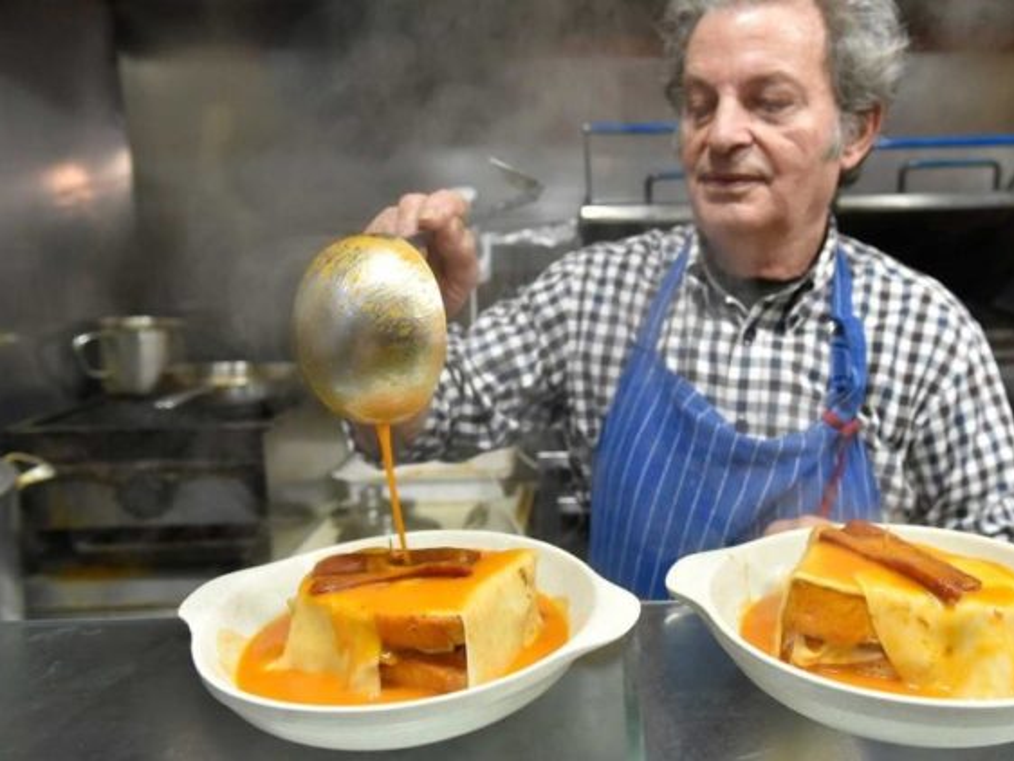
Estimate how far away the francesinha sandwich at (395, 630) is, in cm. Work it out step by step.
Endpoints: (288, 622), (540, 619)
Real size ~ 20.7 cm
Apparent size = sqrt((540 - 288)**2 + (622 - 619)**2) = 252 px
Focal length ~ 890 px
Depth = focal length * real size / apparent size = 890 * 20.7 / 252 = 73.1 cm
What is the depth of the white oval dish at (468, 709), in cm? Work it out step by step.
Endpoints: (201, 681), (631, 594)
Real size ~ 34.5 cm
Apparent size = sqrt((631 - 201)**2 + (681 - 594)**2) = 439 px
Depth = focal length * real size / apparent size = 890 * 34.5 / 439 = 69.9 cm
